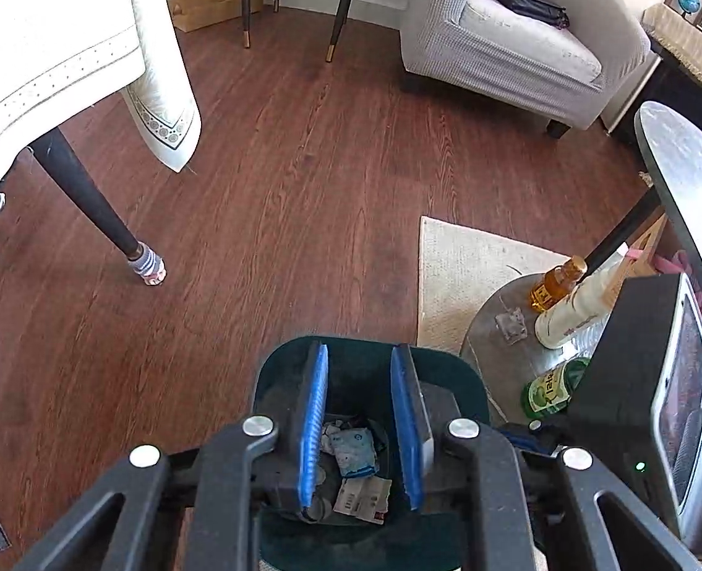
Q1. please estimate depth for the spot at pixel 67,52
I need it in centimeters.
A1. about 18.1 cm

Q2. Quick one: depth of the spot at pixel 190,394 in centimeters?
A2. about 55.6 cm

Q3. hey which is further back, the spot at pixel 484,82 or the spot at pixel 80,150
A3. the spot at pixel 484,82

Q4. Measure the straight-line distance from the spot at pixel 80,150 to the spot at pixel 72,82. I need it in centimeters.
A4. about 74.6 cm

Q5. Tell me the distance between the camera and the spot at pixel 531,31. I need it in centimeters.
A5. about 78.7 cm

